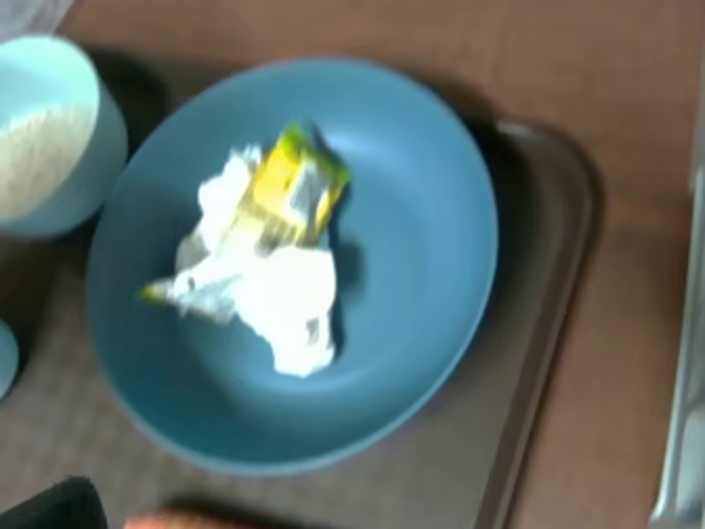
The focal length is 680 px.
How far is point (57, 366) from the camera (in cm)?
37.7
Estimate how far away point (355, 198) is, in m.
0.366
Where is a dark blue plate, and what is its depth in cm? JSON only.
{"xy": [248, 418], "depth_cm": 33.1}
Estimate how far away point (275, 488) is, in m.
0.331
